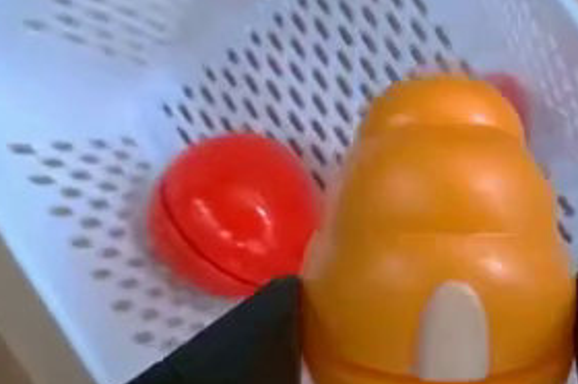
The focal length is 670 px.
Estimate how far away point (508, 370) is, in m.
0.094
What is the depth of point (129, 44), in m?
0.227
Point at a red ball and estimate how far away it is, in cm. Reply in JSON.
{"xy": [234, 201], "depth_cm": 19.4}
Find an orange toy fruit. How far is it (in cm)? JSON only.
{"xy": [440, 281], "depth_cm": 9.1}
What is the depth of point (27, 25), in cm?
18.9
